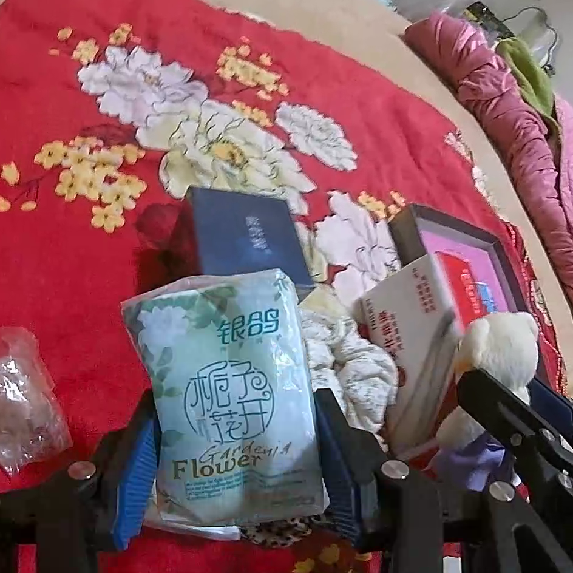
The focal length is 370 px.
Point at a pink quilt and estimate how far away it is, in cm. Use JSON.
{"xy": [471, 65], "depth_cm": 77.0}
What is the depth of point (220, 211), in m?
0.224
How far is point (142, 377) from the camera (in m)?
0.218
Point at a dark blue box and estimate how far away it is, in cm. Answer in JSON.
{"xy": [225, 232], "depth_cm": 21.8}
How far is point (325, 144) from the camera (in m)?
0.405
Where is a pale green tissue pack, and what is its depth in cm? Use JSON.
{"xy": [218, 344], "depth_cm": 10.0}
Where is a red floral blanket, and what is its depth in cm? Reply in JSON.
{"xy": [23, 199], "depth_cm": 22.8}
